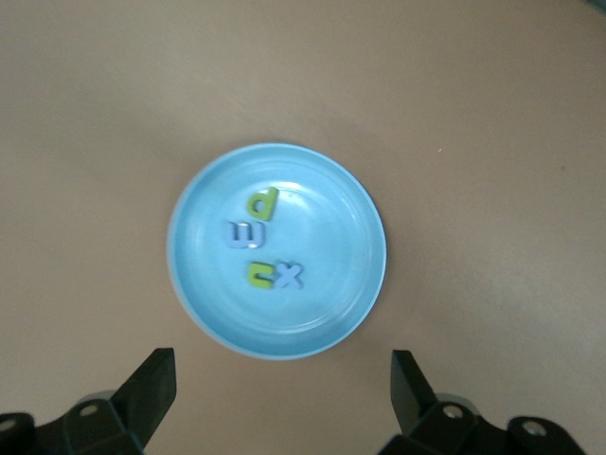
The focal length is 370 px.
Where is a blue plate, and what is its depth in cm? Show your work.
Location: (278, 251)
Edges: (198, 173), (353, 328)
Span in the image = sqrt((353 - 198)**2 + (328 - 173)**2) = 219 px
Physical span ~ 20.0 cm
Depth = focal length * physical span / span in the image = 370 * 20.0 / 219 = 33.8 cm
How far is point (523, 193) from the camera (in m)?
0.334
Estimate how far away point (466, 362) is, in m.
0.359
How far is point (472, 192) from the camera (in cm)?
33.7
